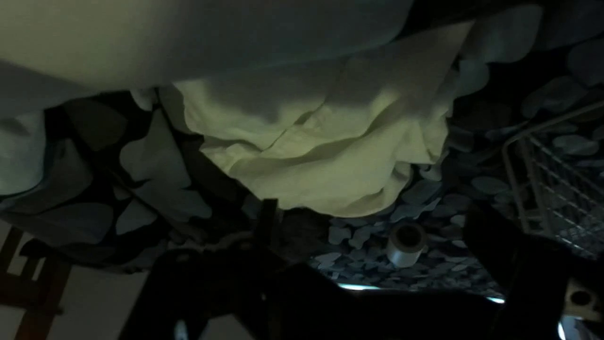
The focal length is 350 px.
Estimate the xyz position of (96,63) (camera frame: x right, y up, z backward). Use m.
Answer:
(-0.051, 0.027, -0.085)

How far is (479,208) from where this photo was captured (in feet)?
0.48

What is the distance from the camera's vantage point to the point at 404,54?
18.1cm

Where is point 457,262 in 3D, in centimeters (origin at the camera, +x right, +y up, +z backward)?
(32.8, -19.5, -74.3)

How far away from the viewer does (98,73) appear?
87 mm

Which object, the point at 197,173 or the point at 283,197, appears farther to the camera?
the point at 197,173

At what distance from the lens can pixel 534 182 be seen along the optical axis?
1.069 ft

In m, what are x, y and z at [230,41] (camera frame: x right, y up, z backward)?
(-0.019, 0.034, -0.091)

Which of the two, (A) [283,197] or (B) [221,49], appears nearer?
(B) [221,49]

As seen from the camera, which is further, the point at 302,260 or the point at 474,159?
the point at 302,260

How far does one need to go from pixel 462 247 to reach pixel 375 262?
0.18 m

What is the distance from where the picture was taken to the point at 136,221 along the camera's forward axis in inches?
19.78

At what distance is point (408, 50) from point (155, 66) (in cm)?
13.4

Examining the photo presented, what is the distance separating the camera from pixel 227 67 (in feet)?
0.32

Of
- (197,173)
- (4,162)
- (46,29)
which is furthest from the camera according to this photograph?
(197,173)

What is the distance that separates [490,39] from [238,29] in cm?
19.8

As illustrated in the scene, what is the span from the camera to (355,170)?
0.24 metres

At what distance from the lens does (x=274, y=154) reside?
264mm

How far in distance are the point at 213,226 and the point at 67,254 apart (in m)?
0.20

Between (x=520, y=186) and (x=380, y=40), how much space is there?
32.9cm

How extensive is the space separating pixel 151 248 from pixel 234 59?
0.60 meters

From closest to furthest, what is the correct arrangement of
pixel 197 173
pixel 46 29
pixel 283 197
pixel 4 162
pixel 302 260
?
pixel 46 29 → pixel 4 162 → pixel 283 197 → pixel 197 173 → pixel 302 260

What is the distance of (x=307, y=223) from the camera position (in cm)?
55.6
